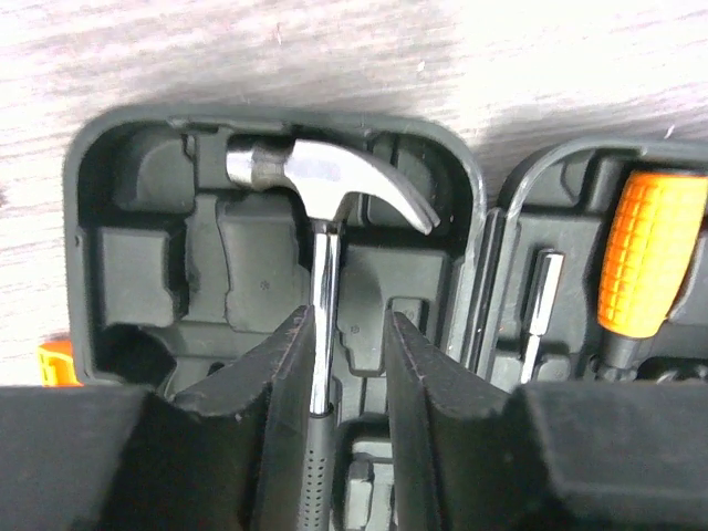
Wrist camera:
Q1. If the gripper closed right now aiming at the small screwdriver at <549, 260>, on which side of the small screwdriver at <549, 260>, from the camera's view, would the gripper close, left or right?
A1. left

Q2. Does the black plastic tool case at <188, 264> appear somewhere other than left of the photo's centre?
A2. no

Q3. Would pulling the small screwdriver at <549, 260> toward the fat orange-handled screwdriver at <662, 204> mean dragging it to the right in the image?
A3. yes

